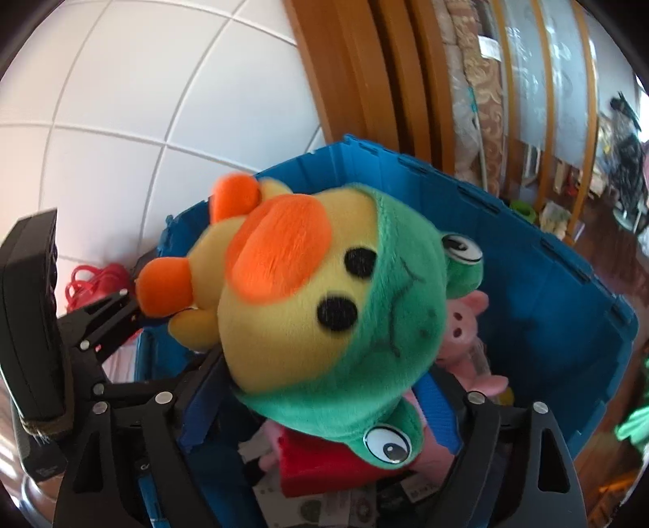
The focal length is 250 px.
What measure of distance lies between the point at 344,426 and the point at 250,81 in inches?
26.89

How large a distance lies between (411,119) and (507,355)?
0.64 m

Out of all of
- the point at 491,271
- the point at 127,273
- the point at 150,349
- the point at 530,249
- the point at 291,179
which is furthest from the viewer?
the point at 127,273

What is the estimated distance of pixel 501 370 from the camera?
0.793 ft

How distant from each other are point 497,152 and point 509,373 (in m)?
0.87

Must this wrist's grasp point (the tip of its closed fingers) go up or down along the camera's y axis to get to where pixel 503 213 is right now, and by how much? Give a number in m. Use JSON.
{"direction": "up", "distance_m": 0.094}

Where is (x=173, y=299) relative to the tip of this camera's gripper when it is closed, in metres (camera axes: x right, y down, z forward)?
(-0.090, -0.022, 0.005)

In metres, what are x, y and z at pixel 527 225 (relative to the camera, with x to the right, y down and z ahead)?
(0.181, -0.044, 0.160)

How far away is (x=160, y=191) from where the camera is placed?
1.750ft

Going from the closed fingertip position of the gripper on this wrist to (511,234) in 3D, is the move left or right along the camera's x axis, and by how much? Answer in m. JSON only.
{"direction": "right", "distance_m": 0.178}

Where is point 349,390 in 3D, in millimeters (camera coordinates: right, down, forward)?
(10, 38, 77)

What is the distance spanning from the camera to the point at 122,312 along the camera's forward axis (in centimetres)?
13.2

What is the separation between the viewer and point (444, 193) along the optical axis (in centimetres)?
25.0

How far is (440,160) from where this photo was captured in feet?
2.31

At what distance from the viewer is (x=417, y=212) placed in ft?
1.03

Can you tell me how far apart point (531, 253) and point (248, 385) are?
24.0cm

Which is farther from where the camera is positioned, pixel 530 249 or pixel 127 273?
pixel 127 273

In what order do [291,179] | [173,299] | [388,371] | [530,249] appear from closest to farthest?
[388,371], [173,299], [530,249], [291,179]

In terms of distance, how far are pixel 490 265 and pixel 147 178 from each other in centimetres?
72.1

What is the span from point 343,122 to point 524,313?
57.2 cm

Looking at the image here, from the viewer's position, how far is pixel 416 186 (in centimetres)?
29.0

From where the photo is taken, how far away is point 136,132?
41.6 centimetres

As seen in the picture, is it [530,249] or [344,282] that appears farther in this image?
[530,249]

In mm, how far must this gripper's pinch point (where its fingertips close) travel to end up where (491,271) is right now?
212

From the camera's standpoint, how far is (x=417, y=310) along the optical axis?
0.08 meters

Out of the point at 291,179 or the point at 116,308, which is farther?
the point at 291,179

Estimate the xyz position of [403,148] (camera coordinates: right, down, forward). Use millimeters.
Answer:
(248, -376, 648)
